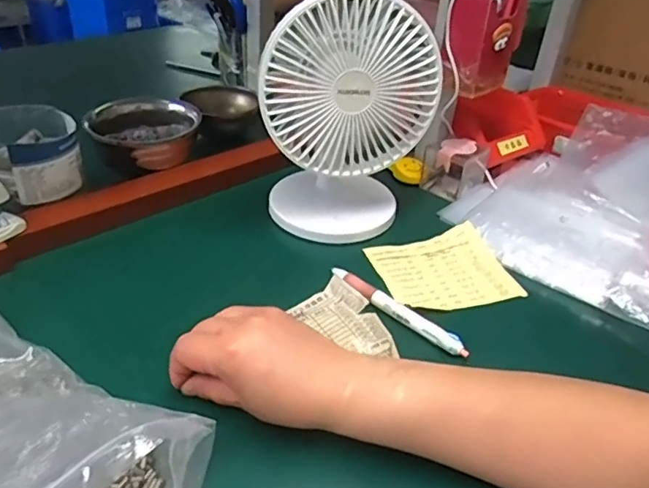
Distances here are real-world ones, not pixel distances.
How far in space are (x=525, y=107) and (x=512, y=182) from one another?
13.5cm

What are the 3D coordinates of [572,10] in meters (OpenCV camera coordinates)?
(0.363, -0.341, 0.806)

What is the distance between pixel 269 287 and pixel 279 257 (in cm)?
3.5

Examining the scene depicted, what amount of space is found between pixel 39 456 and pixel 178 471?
0.083 meters

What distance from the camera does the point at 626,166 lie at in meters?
0.639

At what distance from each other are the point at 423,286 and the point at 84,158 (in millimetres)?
383

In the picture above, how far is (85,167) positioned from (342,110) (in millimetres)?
292

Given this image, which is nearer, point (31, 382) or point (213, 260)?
point (31, 382)

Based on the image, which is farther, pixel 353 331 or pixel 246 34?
pixel 246 34

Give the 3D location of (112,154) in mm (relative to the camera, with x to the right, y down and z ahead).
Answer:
(-229, -97, 602)

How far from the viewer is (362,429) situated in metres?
0.345

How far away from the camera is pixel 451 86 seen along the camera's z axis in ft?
1.943

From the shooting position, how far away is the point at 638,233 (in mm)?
550

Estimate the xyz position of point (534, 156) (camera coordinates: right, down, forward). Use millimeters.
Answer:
(277, -116, 731)

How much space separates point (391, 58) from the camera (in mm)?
509

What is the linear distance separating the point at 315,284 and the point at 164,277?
163 millimetres

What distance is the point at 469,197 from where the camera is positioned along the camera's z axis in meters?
0.638

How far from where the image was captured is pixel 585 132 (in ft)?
2.314

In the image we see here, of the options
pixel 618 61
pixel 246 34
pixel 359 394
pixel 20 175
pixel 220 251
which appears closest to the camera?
pixel 359 394

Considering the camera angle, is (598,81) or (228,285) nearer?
(228,285)

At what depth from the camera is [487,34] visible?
556 millimetres

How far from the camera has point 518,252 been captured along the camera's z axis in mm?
539

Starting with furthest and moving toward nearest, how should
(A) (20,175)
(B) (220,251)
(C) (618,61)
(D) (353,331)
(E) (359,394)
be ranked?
(C) (618,61), (B) (220,251), (A) (20,175), (D) (353,331), (E) (359,394)
